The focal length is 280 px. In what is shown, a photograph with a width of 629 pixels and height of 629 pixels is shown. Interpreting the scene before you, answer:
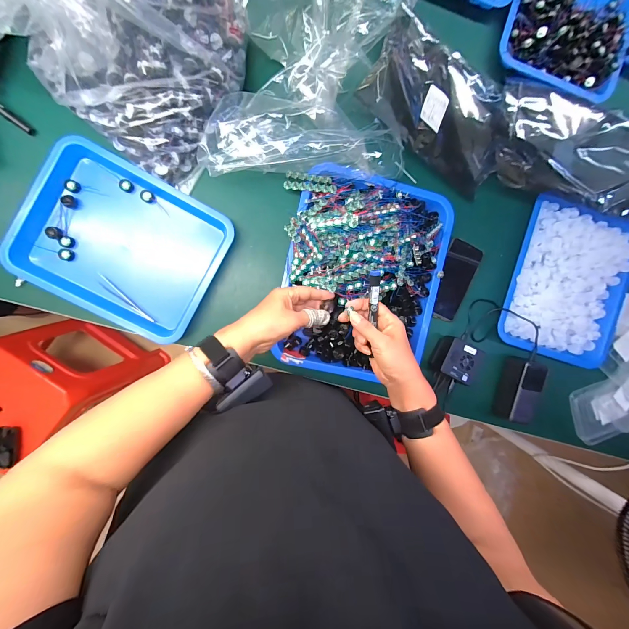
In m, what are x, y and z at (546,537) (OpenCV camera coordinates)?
(1.198, 1.150, 1.431)

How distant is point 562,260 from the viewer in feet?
1.845

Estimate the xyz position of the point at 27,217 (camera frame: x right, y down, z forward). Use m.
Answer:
(-0.497, -0.167, 0.479)

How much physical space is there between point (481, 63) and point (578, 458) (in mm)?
974

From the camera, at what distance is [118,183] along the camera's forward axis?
49.8 centimetres

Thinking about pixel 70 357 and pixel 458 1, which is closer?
pixel 458 1

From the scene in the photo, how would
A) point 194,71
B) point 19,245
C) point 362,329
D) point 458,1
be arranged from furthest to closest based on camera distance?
1. point 458,1
2. point 19,245
3. point 194,71
4. point 362,329

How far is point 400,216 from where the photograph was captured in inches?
19.24

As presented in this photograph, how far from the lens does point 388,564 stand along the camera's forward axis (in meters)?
0.175

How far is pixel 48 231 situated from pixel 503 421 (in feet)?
3.191

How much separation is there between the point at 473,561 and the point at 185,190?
2.069 ft

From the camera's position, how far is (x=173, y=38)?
404 millimetres

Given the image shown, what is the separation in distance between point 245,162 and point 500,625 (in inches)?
22.38

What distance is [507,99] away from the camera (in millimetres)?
552

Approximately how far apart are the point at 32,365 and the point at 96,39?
0.818m

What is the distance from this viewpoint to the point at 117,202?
0.504 metres

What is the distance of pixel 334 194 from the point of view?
19.83 inches

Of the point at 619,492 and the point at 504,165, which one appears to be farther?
the point at 619,492

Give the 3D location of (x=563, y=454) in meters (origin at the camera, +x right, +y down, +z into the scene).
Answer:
(0.692, 0.389, 0.770)

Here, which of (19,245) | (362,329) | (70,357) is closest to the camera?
(362,329)

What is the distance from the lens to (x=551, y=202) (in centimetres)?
56.9

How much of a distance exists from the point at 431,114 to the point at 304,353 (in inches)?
20.31

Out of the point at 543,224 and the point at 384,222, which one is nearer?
the point at 384,222
